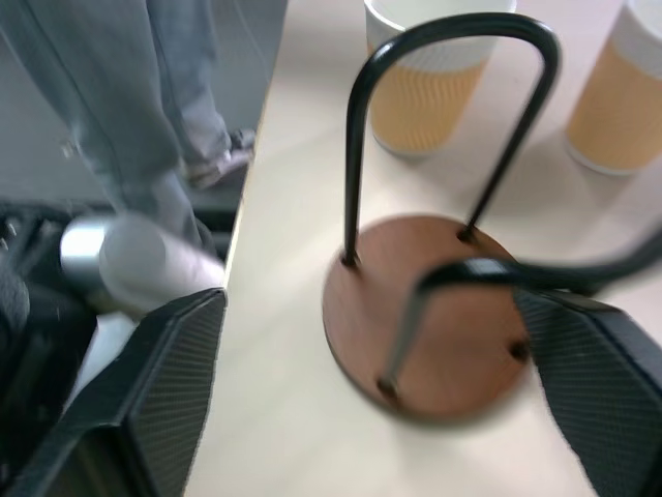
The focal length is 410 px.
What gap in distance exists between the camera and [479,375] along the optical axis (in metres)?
0.190

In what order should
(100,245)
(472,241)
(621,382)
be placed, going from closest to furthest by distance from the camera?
(621,382)
(472,241)
(100,245)

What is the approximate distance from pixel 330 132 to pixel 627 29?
167 mm

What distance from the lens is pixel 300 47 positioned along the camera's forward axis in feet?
1.077

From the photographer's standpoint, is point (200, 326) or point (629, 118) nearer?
point (200, 326)

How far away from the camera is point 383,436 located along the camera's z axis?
0.605ft

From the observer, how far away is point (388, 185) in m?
0.253

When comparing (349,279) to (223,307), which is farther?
(349,279)

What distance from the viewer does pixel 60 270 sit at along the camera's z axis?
337mm

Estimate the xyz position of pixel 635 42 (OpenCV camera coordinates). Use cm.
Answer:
(14.7, -10.0, 19.5)

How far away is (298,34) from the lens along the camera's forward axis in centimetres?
33.7

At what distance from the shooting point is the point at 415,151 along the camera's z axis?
257 millimetres

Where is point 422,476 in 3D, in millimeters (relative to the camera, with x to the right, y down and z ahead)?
(41, 97, 176)

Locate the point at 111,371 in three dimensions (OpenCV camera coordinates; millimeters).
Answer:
(-34, 19, 65)

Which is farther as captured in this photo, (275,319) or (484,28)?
(275,319)

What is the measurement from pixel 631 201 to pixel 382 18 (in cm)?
18.7

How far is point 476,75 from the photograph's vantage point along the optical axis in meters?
0.211

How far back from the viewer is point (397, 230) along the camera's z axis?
23.1 centimetres

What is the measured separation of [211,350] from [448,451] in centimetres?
13.7

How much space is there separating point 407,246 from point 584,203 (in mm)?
117

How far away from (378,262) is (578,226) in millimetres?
122

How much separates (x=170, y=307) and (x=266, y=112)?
0.768ft

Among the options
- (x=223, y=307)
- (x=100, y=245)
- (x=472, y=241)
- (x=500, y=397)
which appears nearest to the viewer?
(x=223, y=307)
